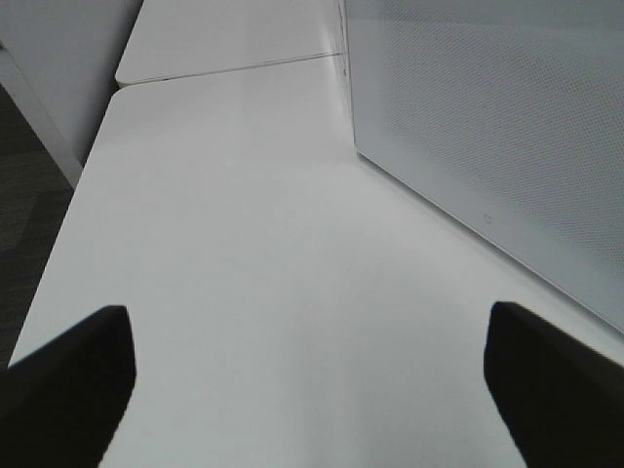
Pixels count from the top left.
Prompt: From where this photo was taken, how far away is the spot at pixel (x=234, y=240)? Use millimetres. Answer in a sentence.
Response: I'd say 481 millimetres.

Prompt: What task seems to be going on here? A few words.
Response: none visible, gripper looks idle

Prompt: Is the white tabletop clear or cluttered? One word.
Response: clear

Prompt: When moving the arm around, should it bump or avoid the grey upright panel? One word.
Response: avoid

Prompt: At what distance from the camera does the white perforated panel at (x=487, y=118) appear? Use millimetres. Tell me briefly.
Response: Approximately 341 millimetres.

